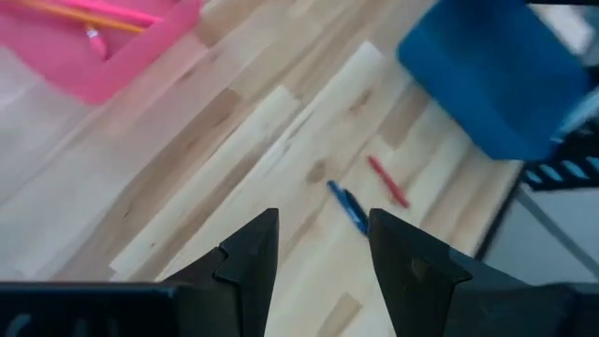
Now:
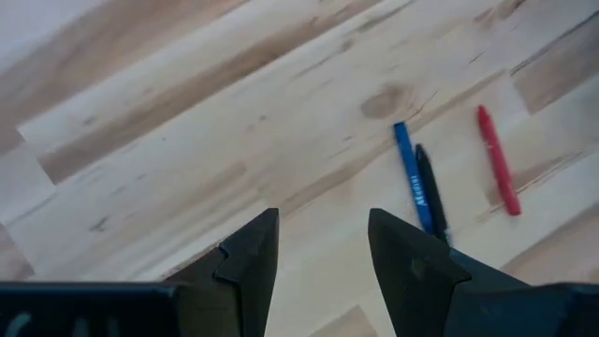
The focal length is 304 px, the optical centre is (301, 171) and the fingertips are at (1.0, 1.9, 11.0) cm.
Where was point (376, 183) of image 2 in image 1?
[328, 221]
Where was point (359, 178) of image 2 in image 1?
[318, 222]
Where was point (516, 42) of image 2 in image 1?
[373, 115]
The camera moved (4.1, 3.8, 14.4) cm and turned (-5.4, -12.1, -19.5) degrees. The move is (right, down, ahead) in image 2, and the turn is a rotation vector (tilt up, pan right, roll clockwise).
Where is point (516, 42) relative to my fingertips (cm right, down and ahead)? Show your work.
Same point in image 1: (373, 115)
Lens distortion: small
Without the rotation = (373, 115) rotated by (5.4, 12.1, 19.5) degrees = (468, 121)
Shift in y = 121 - 42 = 79 px
Pixels from centre = 121 - 171 = -50 px
Depth = (focal length * move down - pixels from centre * move ahead) / shift = (304 * 3.8 - (-50) * 14.4) / 79 = (1155.2 - (-720)) / 79 = 1875.2 / 79 = 23.7 cm
Right of the camera: about 16.9 cm
Down from the camera: about -10.2 cm
From the fingertips = (right, down, depth) - fingertips = (16.9, -10.2, 23.7) - (1.0, 1.9, 11.0) = (15.9, -12.1, 12.7) cm
Would closing now pinch that exact spot? no
